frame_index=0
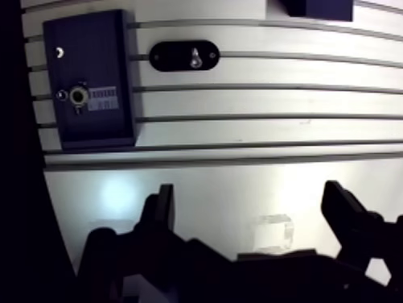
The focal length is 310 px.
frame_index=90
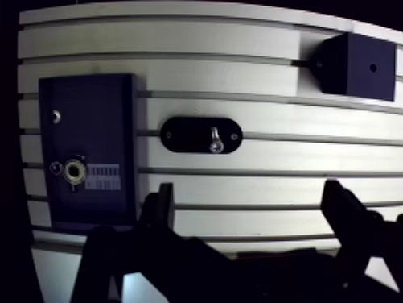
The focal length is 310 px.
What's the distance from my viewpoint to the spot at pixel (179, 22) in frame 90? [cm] 36.9
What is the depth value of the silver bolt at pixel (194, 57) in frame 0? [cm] 41.3
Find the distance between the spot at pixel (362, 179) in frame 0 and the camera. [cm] 54.5
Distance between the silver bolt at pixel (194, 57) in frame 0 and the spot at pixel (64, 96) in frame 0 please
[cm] 21.5
